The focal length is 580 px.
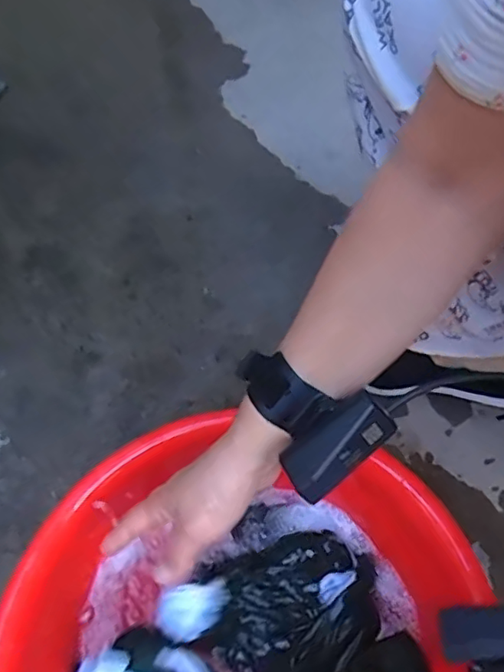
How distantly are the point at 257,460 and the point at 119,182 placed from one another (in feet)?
1.90

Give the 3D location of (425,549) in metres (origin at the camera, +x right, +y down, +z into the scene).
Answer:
(0.169, 0.207, 0.564)

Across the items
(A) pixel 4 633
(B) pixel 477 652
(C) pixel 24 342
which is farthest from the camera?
(C) pixel 24 342

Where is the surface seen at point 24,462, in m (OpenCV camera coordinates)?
(-0.238, 0.131, 0.619)

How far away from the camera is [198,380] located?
2.190 feet

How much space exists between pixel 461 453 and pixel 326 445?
0.34 meters

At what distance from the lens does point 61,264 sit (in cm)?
74.4

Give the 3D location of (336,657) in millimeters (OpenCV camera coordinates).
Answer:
(70, 264, 485)

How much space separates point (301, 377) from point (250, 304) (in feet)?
1.18

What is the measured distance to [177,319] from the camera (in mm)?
714

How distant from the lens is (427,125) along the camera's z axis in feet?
1.01

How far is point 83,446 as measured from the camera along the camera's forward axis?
62.8cm

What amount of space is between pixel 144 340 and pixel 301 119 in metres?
0.45

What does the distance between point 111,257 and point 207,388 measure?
228 mm

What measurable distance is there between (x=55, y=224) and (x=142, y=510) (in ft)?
1.60

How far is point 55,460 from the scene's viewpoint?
61.8cm

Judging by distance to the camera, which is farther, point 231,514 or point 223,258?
point 223,258

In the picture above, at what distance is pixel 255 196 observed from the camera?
822 millimetres

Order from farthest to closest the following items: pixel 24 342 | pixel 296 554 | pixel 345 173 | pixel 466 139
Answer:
1. pixel 345 173
2. pixel 24 342
3. pixel 296 554
4. pixel 466 139

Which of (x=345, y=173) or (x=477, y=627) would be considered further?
(x=345, y=173)

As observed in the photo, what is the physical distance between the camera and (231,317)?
710mm

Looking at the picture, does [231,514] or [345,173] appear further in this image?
[345,173]

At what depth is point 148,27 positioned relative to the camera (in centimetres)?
104.6
